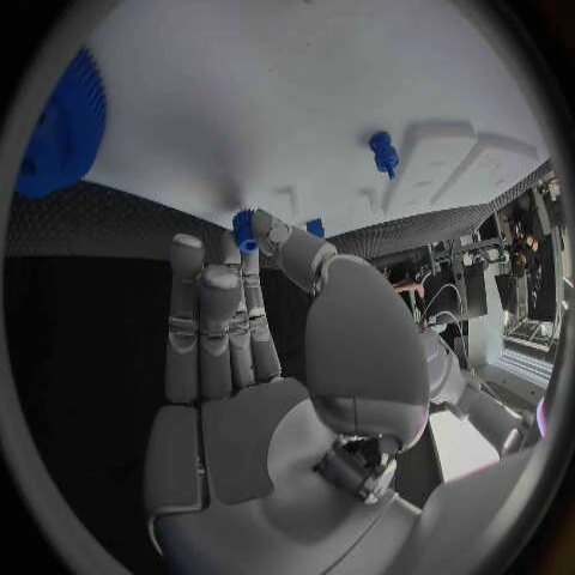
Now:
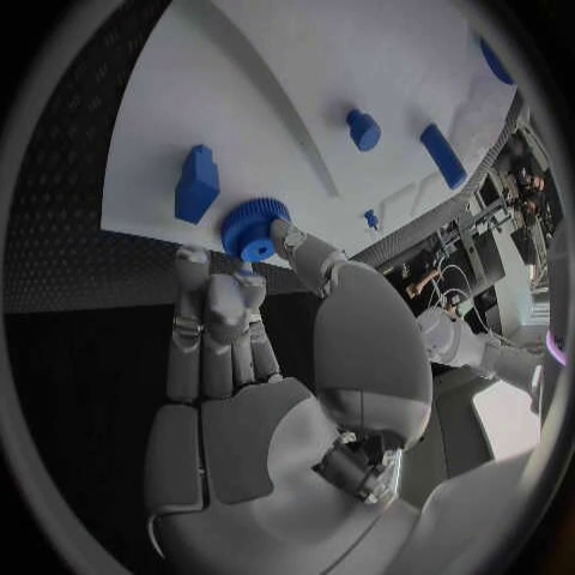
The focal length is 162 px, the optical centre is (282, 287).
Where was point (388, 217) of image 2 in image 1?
[408, 178]
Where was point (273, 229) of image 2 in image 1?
moved
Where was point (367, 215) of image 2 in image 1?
[376, 140]
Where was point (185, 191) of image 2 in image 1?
moved
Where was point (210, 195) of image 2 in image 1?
moved
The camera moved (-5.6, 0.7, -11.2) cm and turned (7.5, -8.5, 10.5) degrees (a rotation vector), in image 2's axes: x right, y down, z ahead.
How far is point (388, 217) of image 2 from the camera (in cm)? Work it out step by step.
Match in image 1: (408, 178)
Lens distortion: too large to triangulate
Depth by eye ≈ 20.2 cm
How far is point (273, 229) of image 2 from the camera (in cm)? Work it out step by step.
Match in image 1: it moved, so can't triangulate
Depth by eye ≈ 10.9 cm
